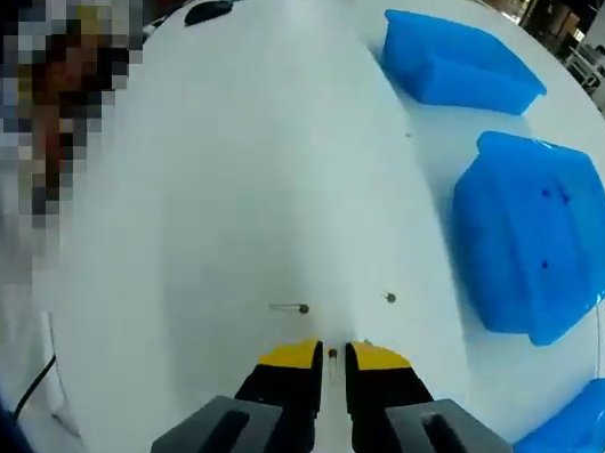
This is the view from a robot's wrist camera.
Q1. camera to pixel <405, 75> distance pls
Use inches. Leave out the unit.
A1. 7

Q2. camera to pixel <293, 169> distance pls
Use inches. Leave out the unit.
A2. 7

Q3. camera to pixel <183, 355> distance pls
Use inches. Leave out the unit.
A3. 5

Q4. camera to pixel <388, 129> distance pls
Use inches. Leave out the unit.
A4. 7

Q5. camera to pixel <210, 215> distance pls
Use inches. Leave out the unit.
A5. 6

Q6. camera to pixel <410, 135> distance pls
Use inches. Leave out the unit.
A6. 7

